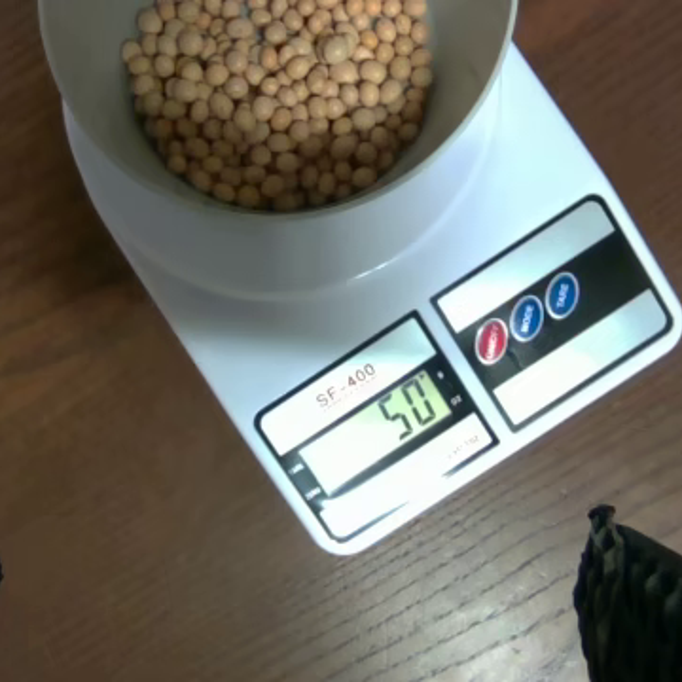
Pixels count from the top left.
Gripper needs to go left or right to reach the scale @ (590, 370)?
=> right
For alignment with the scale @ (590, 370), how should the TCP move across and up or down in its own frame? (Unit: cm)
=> right 10.4; down 3.0
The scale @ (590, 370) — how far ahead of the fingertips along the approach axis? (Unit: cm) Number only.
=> 11.6
